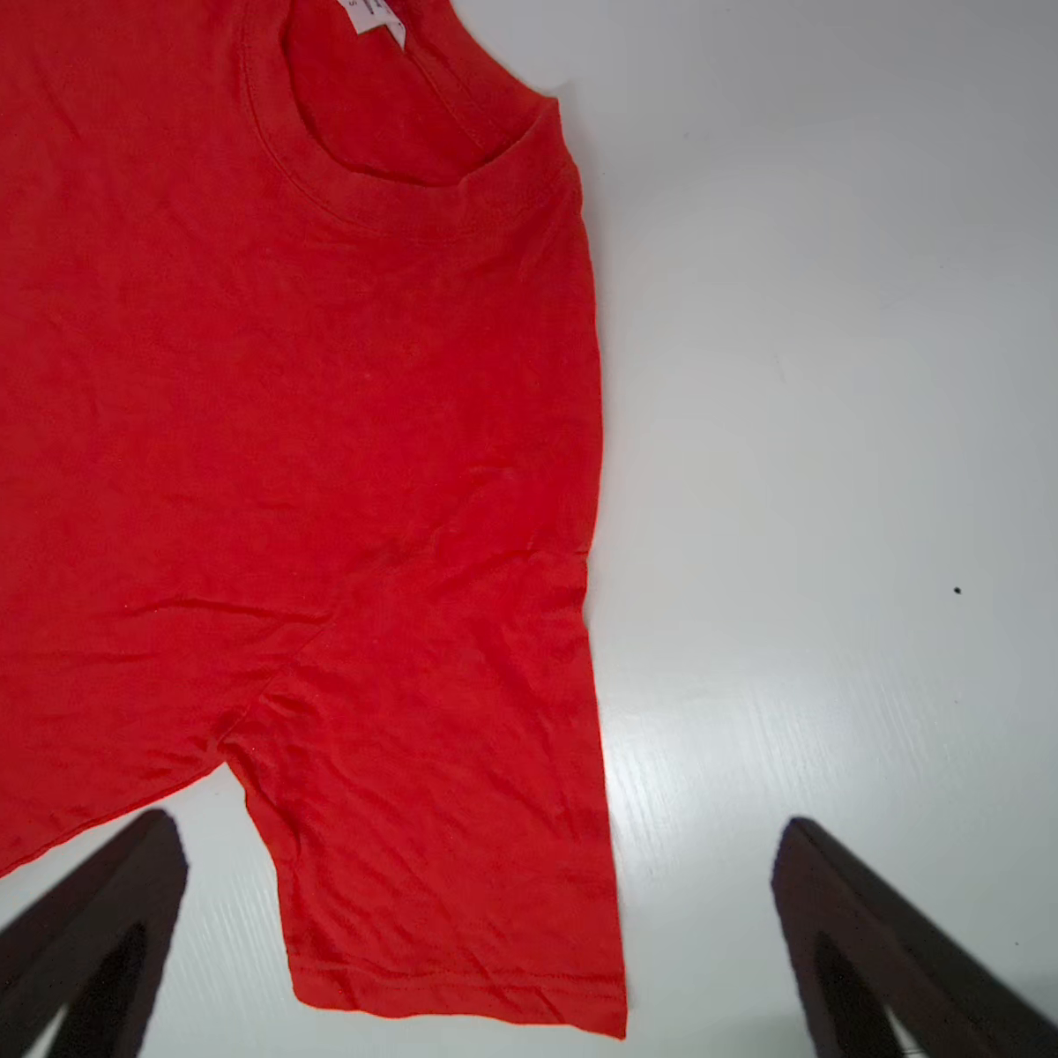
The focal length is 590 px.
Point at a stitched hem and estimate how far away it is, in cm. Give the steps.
Location: (512, 997)
Endpoints: (294, 987), (626, 1007)
Size in the image = √((626 - 294)² + (1007 - 987)²) = 333 px
Physical size ≈ 16.3 cm
Depth = focal length × physical size / size in the image = 590 × 16.3 / 333 = 28.9 cm
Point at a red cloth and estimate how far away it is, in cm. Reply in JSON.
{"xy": [107, 343], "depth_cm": 30.2}
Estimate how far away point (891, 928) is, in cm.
7.1
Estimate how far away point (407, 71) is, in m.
0.259
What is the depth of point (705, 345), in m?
0.243
